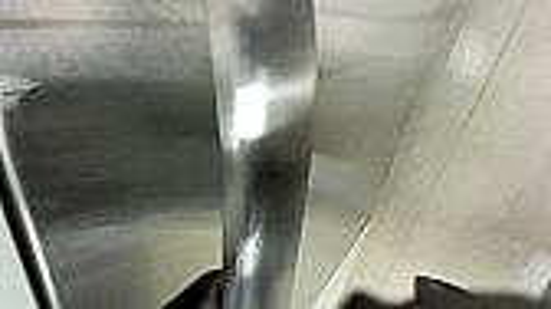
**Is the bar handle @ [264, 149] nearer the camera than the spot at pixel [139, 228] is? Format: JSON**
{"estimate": true}

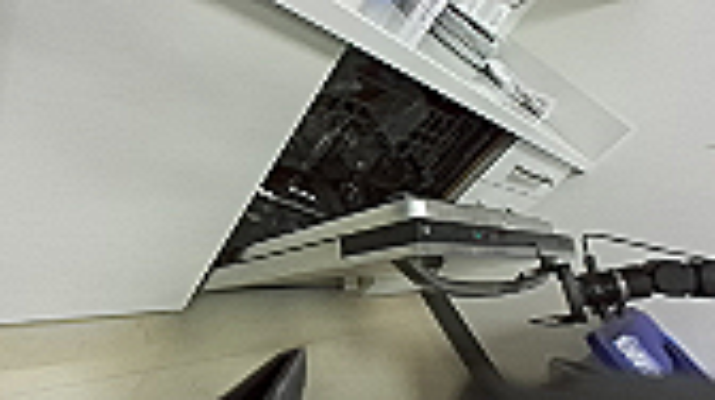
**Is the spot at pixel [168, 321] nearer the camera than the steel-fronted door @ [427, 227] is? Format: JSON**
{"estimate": false}

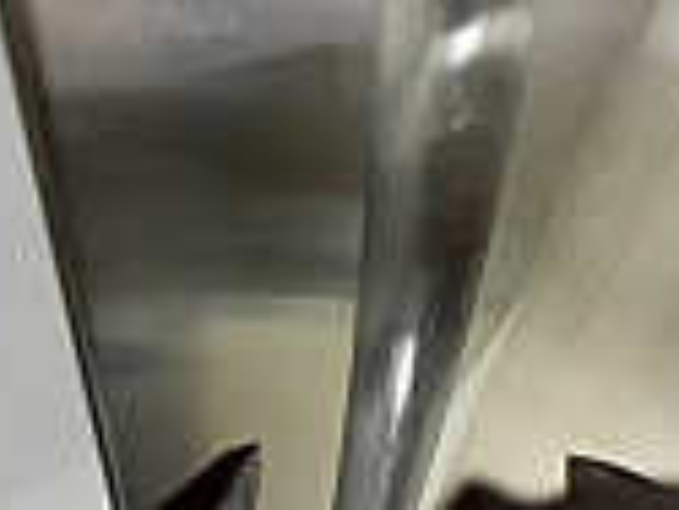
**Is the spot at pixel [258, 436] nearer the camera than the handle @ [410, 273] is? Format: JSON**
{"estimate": false}

